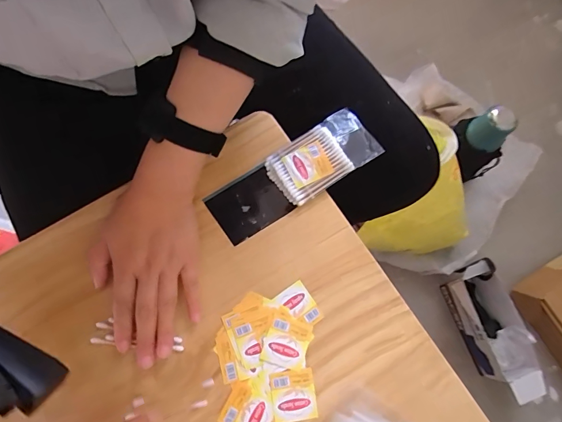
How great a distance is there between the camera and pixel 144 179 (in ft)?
1.125

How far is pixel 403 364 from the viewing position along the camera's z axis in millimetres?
356

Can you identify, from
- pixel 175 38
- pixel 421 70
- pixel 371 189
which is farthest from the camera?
pixel 421 70

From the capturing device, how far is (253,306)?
1.184 feet

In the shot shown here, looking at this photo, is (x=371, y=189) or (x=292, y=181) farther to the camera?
(x=371, y=189)

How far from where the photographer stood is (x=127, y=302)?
1.112 feet

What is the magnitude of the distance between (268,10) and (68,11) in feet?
0.453

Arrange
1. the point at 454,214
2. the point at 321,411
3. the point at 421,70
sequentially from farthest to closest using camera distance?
1. the point at 421,70
2. the point at 454,214
3. the point at 321,411

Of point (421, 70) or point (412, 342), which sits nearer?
point (412, 342)

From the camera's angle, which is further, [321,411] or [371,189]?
[371,189]

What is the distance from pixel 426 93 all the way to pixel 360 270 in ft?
2.569

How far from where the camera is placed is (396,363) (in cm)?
35.6

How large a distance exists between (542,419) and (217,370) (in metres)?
0.894

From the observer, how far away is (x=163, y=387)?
33.7 centimetres

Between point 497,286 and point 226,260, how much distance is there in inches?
28.23

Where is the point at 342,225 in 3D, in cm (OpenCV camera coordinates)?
(6.3, 1.5, 38.8)

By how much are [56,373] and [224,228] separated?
0.184 meters

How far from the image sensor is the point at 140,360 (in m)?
0.331

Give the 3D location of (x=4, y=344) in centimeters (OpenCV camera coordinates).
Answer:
(-18.4, 8.9, 25.2)

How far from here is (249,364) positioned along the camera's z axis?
0.346m

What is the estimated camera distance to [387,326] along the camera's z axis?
1.197 feet

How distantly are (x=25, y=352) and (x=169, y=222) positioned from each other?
146 mm

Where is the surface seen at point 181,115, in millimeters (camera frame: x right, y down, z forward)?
(-87, -84, 328)
